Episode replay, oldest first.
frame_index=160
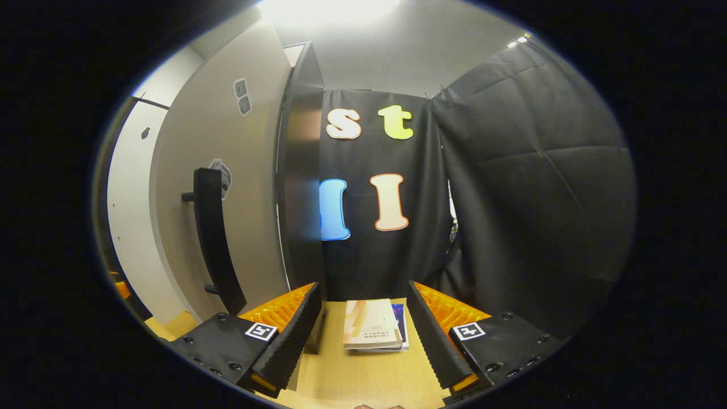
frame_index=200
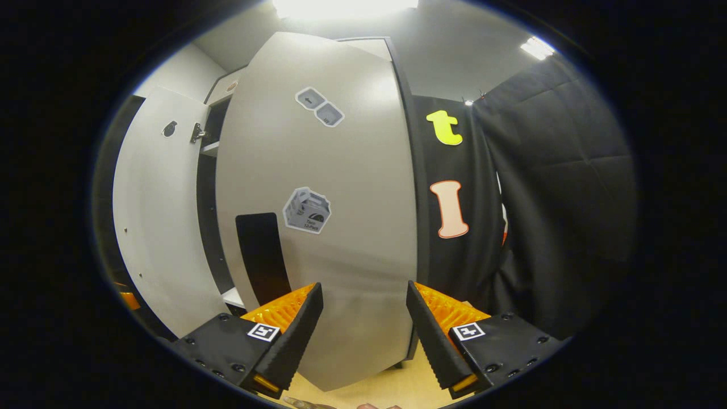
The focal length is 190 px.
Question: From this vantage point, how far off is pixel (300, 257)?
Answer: about 0.231 m

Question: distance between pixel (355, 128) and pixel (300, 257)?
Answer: about 0.220 m

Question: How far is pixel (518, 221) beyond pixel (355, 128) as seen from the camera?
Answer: about 0.406 m

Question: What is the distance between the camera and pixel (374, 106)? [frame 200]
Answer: about 0.238 m

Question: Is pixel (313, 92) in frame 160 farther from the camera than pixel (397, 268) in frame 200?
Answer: yes

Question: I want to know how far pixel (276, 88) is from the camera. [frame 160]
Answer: about 0.242 m

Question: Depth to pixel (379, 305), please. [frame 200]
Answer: about 0.252 m

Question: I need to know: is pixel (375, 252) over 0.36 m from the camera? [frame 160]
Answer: yes

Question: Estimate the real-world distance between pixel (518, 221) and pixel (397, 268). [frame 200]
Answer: about 0.795 m

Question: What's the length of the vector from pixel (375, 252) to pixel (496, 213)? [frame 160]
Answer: about 0.583 m

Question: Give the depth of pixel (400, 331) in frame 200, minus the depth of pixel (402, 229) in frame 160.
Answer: -0.617 m

